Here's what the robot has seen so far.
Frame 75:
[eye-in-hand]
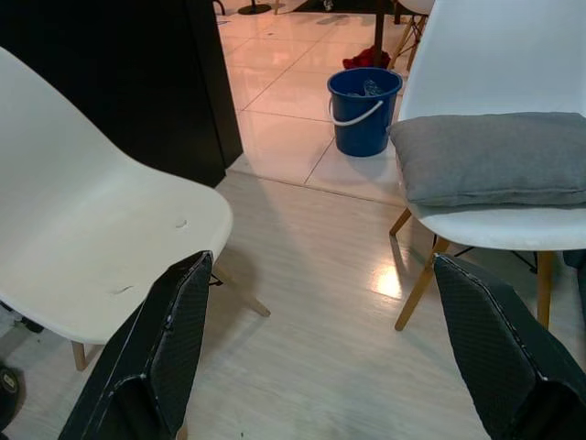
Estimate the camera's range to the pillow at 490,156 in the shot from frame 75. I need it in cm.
around 64.7 cm
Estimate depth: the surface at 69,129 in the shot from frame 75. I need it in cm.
around 79.3 cm
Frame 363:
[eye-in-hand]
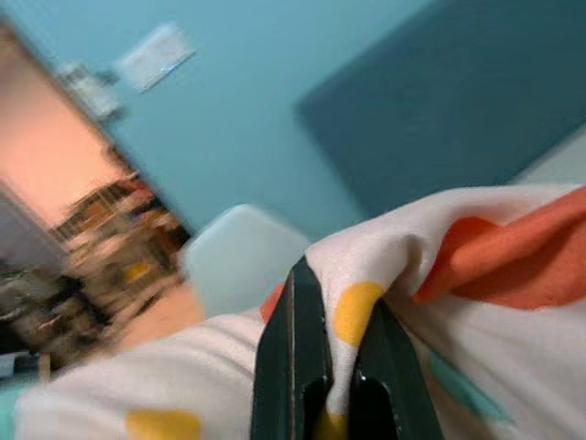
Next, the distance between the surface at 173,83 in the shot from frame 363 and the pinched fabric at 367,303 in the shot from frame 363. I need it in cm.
around 92.3 cm
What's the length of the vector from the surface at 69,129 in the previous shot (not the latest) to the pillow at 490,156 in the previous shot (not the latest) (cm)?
around 83.7 cm
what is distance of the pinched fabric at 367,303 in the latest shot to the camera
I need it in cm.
around 7.3 cm
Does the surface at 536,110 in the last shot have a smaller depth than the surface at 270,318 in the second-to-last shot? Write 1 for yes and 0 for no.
1
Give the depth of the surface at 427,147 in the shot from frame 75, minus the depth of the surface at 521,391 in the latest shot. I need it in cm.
61.0 cm
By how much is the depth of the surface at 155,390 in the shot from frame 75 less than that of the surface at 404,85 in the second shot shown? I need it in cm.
76.8 cm
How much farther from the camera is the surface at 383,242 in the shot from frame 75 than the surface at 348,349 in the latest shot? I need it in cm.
112.6 cm
